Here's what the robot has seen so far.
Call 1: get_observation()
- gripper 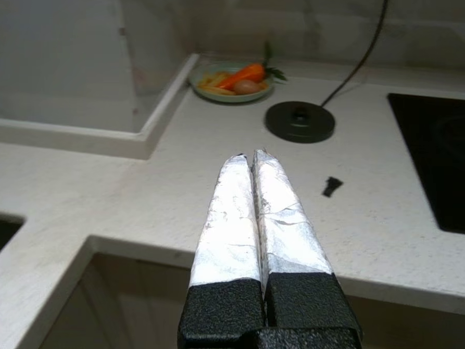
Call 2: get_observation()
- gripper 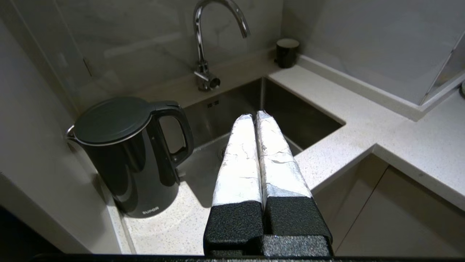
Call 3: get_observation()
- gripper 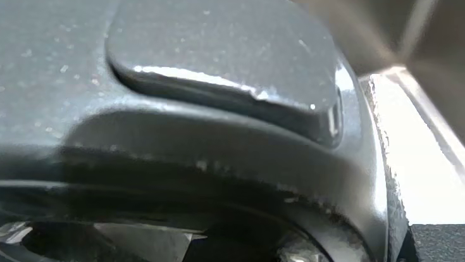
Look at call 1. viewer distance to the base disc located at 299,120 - 26.9 inches.
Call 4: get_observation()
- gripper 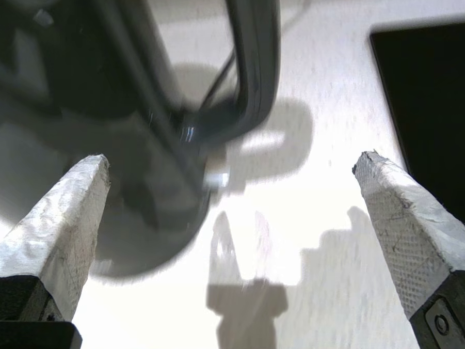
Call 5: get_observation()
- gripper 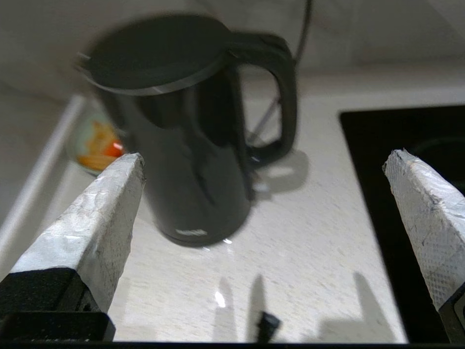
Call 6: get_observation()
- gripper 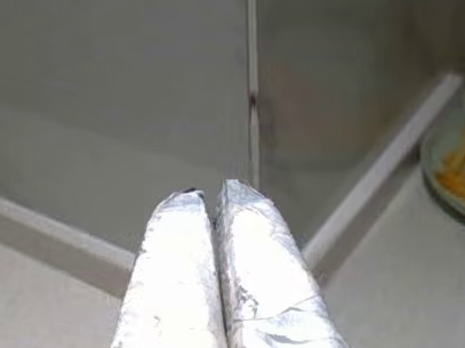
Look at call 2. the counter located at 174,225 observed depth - 19.7 inches.
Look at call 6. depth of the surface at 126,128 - 20.5 inches.
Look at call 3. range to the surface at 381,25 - 24.0 inches.
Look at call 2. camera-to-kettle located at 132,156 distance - 16.1 inches.
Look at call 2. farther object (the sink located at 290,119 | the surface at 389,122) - The sink located at 290,119.
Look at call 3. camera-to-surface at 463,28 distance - 20.9 inches.
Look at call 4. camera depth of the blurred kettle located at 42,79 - 4.8 inches.
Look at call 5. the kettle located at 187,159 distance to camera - 12.2 inches.
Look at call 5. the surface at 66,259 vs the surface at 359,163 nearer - The surface at 66,259.
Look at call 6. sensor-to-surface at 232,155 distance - 18.9 inches.
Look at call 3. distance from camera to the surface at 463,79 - 21.8 inches.
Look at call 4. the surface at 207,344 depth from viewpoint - 8.9 inches.
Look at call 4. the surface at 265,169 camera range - 11.6 inches.
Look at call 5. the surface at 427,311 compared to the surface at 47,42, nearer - The surface at 427,311.
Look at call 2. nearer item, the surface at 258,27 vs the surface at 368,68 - The surface at 368,68.
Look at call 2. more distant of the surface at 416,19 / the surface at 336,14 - The surface at 336,14.
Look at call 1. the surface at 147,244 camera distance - 17.9 inches.
